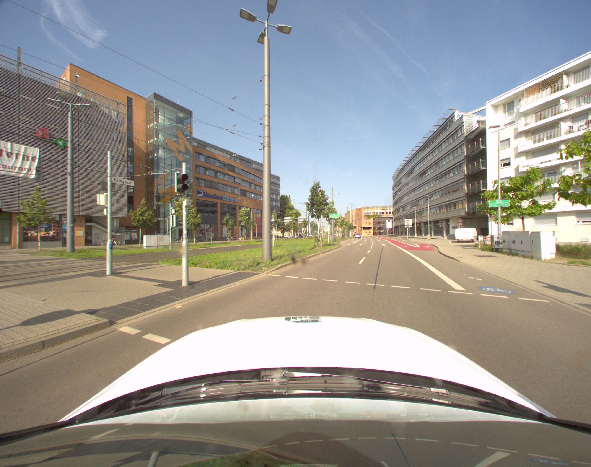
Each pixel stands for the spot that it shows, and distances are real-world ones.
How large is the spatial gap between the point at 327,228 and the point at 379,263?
20.6 m

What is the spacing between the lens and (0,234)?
28.2 m

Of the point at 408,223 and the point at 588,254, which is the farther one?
the point at 408,223

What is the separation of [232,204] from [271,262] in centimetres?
5788

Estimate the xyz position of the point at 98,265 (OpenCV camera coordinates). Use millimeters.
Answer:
(-9694, 1611, 10657)

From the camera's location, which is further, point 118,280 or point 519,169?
point 519,169

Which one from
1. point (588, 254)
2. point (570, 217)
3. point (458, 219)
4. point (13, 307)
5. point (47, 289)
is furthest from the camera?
point (458, 219)

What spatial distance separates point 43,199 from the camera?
24.7 metres

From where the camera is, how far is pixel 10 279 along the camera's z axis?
7.39 meters

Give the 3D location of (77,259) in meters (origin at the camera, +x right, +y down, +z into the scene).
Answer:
(-14.25, 1.71, 14.20)

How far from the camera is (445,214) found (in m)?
45.7

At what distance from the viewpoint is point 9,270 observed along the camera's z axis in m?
9.64

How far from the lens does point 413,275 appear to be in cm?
799

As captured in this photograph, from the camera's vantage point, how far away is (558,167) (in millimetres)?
27668

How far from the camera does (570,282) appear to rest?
650 cm

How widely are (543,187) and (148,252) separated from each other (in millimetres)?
30986

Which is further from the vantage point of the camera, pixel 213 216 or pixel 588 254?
pixel 213 216

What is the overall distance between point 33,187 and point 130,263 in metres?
32.0

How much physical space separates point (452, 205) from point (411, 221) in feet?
55.0

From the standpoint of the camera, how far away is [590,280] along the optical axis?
6.54m

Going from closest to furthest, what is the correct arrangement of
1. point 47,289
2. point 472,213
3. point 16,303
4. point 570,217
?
point 16,303 → point 47,289 → point 570,217 → point 472,213

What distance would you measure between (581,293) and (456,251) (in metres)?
12.6

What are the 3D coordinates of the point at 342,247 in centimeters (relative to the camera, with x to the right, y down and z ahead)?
(443, 157, 2280)
